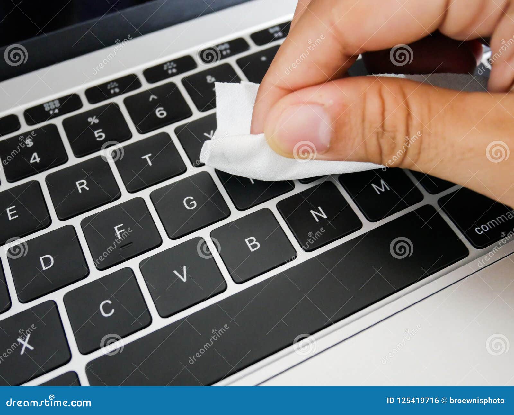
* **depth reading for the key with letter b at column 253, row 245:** 13.1 centimetres
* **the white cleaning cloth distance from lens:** 13.4 centimetres
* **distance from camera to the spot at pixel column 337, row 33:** 14.0 centimetres
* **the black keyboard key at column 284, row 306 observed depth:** 12.6 centimetres
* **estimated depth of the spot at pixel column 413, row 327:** 12.5 centimetres
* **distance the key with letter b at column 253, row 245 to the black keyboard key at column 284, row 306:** 1.6 centimetres
